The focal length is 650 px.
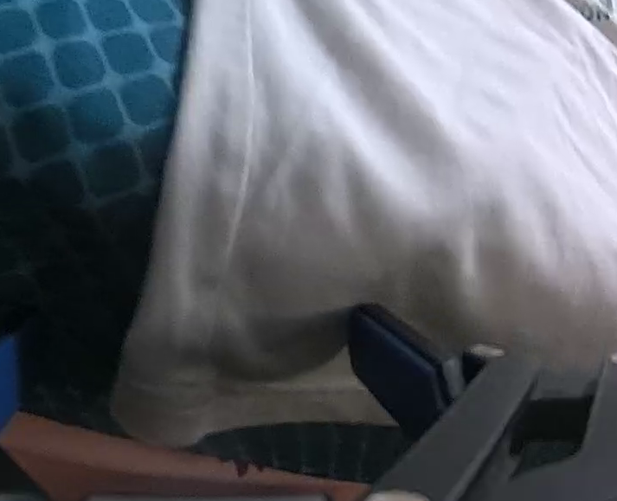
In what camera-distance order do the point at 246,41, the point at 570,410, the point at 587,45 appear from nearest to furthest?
1. the point at 570,410
2. the point at 246,41
3. the point at 587,45

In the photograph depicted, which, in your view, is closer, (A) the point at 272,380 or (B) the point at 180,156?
(B) the point at 180,156

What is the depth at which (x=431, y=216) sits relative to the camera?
0.15 m

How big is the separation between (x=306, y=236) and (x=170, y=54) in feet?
0.17

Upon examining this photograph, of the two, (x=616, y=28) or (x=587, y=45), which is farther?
(x=616, y=28)

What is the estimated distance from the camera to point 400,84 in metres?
0.17

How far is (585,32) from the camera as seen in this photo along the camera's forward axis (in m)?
0.28

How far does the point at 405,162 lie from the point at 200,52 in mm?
55

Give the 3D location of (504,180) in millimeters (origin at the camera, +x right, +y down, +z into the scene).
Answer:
(54, -18, 170)

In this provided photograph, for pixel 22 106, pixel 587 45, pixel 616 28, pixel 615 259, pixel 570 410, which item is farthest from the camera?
pixel 616 28

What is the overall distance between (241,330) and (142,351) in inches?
0.89

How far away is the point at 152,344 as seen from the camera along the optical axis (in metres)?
0.14

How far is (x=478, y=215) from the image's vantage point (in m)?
0.16

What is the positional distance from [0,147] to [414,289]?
98 mm

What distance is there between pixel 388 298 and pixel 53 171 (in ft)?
0.27

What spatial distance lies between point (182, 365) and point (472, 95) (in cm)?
11.6

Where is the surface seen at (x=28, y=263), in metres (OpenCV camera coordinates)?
(-0.061, 0.004, 0.132)

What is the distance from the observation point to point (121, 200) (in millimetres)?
128

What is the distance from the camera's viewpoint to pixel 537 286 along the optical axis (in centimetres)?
16.7

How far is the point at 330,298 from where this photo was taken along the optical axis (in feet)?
0.48

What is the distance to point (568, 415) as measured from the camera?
8.9cm

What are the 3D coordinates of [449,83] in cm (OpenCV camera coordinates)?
(4.3, -4.8, 18.5)
